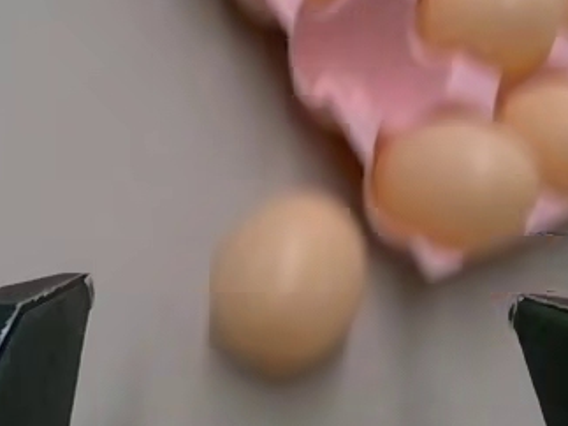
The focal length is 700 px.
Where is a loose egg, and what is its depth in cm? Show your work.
Location: (287, 284)
Edge pixels: (218, 247), (355, 316)
Apparent size = √((355 − 218)² + (316 − 247)²) = 153 px
Real size ≈ 4.0 cm
Distance = focal length × real size / apparent size = 700 × 4.0 / 153 = 18.3 cm
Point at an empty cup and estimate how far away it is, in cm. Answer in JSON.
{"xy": [363, 37], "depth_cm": 22.8}
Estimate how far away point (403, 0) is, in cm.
22.6
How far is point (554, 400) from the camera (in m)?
0.094
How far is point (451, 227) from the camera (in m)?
0.191
